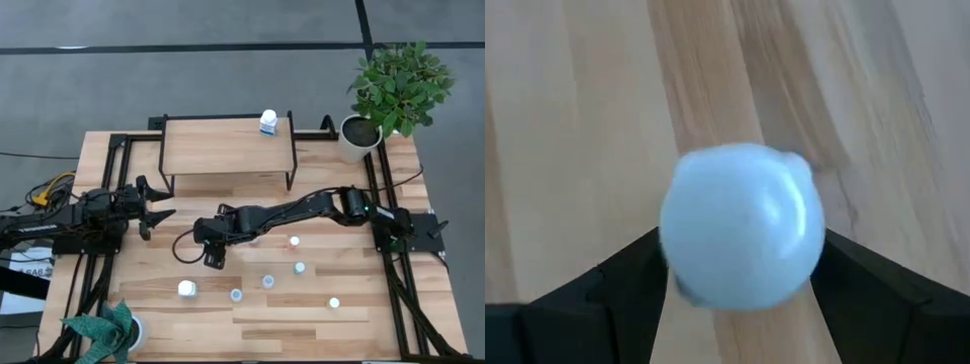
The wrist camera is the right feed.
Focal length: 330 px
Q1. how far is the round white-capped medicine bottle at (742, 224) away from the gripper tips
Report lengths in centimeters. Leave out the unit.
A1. 3.6

